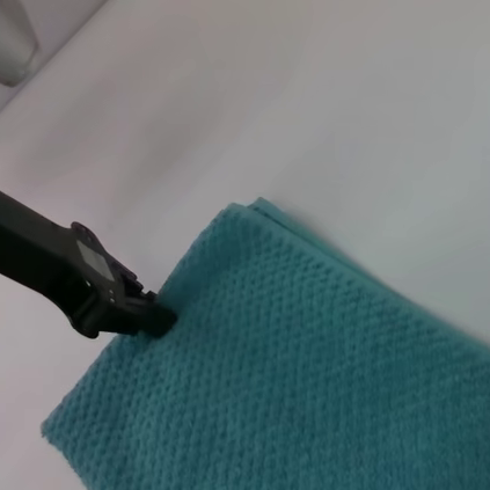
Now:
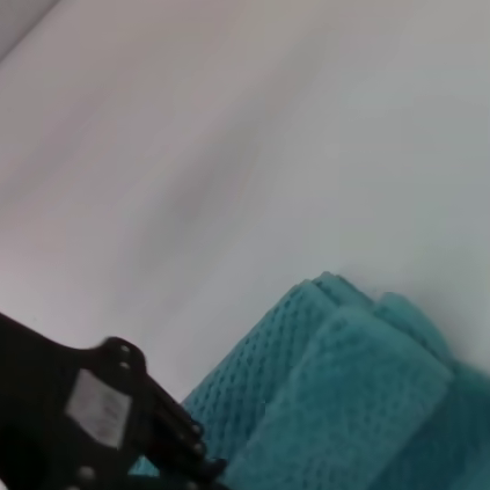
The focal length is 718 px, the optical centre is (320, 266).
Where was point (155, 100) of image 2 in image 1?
[232, 85]
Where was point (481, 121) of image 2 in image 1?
out of view
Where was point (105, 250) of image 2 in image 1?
[180, 235]
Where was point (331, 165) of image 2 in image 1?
[413, 156]
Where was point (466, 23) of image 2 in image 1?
out of view
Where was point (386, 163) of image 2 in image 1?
[470, 156]
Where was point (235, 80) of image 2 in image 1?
[314, 66]
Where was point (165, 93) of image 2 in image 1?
[242, 78]
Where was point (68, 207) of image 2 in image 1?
[144, 191]
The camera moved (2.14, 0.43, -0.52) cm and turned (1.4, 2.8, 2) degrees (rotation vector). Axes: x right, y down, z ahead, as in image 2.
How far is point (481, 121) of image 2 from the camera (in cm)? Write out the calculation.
Same point in image 1: out of view, so can't triangulate
Depth ≈ 36.6 cm
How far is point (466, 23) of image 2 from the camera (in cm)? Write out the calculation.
Same point in image 1: out of view, so can't triangulate
Depth ≈ 38.8 cm
